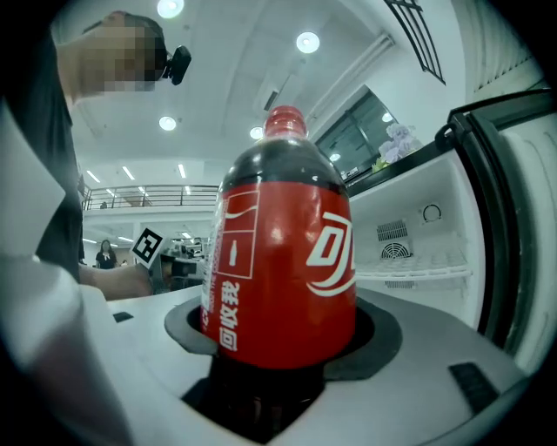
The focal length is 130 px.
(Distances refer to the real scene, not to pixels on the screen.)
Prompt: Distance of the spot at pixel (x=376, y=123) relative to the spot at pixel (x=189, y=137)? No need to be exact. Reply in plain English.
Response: The real-world distance between the spot at pixel (x=189, y=137) and the spot at pixel (x=376, y=123) is approximately 587 cm.

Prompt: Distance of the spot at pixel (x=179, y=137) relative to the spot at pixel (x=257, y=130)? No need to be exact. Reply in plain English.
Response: The real-world distance between the spot at pixel (x=257, y=130) and the spot at pixel (x=179, y=137) is approximately 288 cm.

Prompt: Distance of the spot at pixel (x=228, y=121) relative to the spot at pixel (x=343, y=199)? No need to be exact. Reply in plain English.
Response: The real-world distance between the spot at pixel (x=343, y=199) and the spot at pixel (x=228, y=121) is approximately 522 cm.

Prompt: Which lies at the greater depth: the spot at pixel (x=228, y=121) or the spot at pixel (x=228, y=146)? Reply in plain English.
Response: Comparing how far the spot at pixel (x=228, y=121) and the spot at pixel (x=228, y=146) are from the camera, the farther is the spot at pixel (x=228, y=146).

